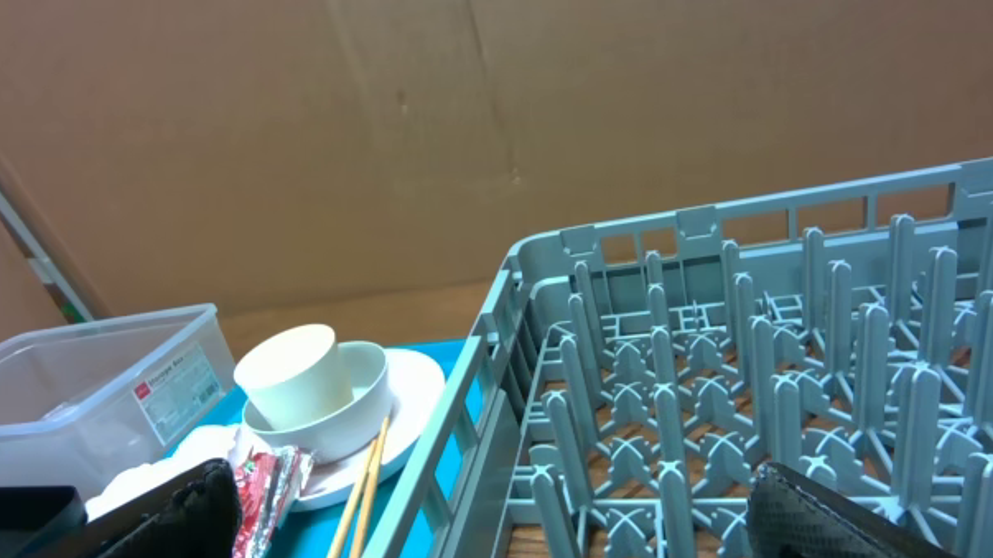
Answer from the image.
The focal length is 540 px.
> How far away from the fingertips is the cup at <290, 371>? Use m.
0.308 m
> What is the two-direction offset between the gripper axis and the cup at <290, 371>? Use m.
left by 0.140 m, down by 0.131 m
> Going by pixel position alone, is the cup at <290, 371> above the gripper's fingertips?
yes
